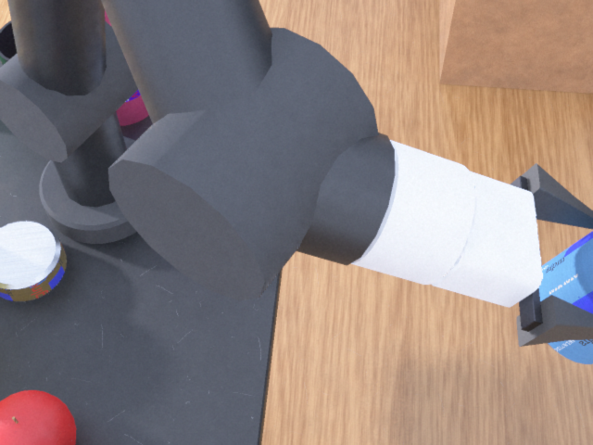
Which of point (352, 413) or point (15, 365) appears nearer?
point (15, 365)

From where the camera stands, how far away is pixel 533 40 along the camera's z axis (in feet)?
5.85

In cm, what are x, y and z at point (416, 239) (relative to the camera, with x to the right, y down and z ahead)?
(6.4, 0.9, 45.0)

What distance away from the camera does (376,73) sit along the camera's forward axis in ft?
6.38

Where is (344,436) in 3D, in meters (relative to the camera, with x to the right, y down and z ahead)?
(0.084, 0.376, 1.473)

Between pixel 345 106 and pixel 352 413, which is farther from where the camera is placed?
pixel 352 413

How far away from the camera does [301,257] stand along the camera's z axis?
167.5cm

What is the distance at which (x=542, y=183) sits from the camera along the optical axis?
52.1cm

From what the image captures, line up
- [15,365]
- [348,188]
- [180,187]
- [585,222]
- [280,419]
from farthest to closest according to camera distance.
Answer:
[280,419] → [15,365] → [585,222] → [348,188] → [180,187]

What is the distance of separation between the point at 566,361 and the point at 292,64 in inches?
50.11

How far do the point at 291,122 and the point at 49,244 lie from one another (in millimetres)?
540

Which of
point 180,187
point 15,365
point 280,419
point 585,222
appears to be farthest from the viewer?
point 280,419

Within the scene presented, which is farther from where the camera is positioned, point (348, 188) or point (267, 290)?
point (267, 290)

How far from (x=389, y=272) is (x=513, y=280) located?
7.1 centimetres

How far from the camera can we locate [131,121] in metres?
1.01

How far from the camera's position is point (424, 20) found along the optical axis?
2.04 meters

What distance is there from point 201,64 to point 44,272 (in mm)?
519

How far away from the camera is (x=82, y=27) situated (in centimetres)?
67.7

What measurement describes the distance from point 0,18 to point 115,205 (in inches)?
53.49

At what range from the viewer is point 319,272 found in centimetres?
165.6

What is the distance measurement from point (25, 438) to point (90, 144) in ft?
0.93

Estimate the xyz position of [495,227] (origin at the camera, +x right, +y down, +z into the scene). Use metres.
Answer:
(0.114, 0.003, 0.481)

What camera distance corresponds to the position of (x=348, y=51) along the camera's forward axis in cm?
198.6
